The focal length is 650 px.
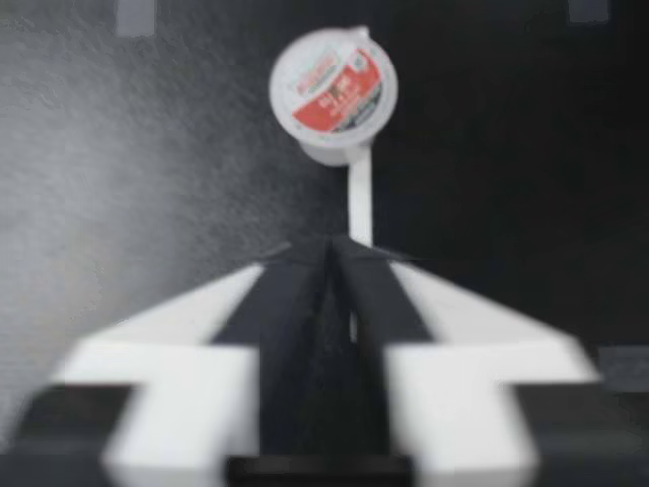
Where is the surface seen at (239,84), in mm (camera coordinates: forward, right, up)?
(291, -37, 76)

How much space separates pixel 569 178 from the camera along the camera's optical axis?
281 mm

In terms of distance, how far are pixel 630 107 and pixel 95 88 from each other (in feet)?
0.786

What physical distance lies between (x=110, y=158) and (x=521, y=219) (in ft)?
0.596

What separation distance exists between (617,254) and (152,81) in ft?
0.714

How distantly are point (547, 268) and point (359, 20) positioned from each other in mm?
139

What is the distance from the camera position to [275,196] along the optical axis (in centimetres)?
28.1

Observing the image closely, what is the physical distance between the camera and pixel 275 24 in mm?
297

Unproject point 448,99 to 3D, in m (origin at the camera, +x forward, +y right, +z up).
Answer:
(0.289, 0.057, 0.068)

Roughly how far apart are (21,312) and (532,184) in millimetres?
226

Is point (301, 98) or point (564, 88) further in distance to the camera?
point (564, 88)

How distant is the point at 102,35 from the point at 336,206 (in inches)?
5.33

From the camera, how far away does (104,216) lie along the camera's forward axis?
0.921 ft

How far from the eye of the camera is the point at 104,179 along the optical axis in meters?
0.284

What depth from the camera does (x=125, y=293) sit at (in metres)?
0.274

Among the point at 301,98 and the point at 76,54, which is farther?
the point at 76,54

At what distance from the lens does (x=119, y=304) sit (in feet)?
0.896

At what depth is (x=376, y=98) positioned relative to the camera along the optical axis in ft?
0.820

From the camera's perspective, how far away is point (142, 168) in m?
0.284

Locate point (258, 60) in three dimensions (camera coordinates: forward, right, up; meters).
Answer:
(0.294, -0.029, 0.088)
